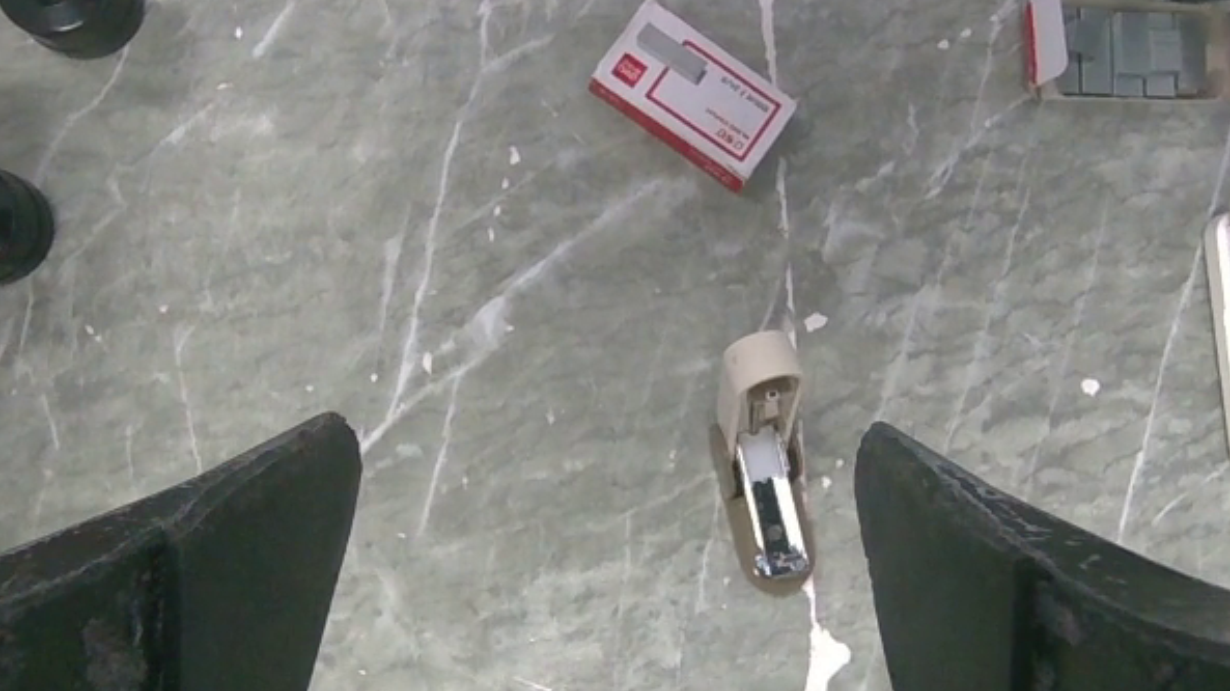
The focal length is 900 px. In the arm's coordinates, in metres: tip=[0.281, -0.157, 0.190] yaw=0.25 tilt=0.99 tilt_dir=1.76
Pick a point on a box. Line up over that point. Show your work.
Box: pixel (689, 92)
Where the gripper would land: (574, 429)
Offset right in the image ~ 0.038 m
Offset up in the image ~ 0.122 m
Image right, in the arm's axes = (cos(yaw), sin(yaw)) = (cos(0.25), sin(0.25)) = (0.969, 0.247)
Image up, in the arm's axes = (-sin(yaw), cos(yaw)) = (-0.247, 0.969)
Move = offset right * image right + offset up * image up = 0.038 * (0.969, 0.247) + 0.122 * (-0.247, 0.969) = (0.007, 0.128) m
New position = tip + move = (0.281, -0.157) + (0.007, 0.128) = (0.288, -0.029) m
Distance to move = sqrt(0.007**2 + 0.128**2) = 0.128 m
Already lined up (within 0.02 m)? 0.128 >= 0.02, so no
